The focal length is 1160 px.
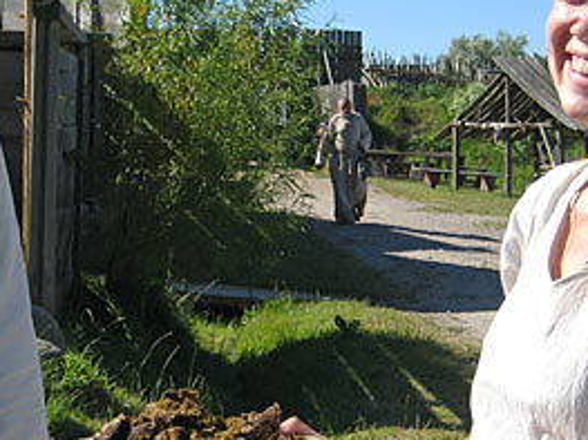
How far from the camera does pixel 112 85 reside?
920cm

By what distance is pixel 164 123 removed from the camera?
9.10 metres

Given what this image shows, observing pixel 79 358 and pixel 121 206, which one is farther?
pixel 121 206

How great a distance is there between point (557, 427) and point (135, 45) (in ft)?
26.9

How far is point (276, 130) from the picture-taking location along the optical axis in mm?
9862

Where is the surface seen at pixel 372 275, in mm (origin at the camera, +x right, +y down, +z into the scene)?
(900, 643, 13308)

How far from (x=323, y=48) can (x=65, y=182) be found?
3.28 meters

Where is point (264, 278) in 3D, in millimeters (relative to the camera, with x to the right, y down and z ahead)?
(-317, 636, 12660)

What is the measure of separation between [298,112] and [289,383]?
2.54 meters

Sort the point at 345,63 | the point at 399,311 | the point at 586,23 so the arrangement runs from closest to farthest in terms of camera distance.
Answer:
the point at 586,23
the point at 399,311
the point at 345,63

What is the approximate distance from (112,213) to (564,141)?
2081 cm

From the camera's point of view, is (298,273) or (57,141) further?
(298,273)

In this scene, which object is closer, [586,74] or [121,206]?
[586,74]

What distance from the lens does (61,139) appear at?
26.2 ft

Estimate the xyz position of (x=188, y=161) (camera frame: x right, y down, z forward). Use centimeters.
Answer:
(-81, -45, 898)

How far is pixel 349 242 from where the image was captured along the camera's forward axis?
1666 cm

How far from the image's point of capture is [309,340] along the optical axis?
9.58 metres

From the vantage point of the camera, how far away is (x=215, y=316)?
11230mm

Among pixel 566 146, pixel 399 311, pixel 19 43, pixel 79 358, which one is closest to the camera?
pixel 79 358

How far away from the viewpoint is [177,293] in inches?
426

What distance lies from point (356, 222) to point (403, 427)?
469 inches

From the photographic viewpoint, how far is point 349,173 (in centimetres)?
1869

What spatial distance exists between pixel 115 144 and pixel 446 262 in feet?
20.6
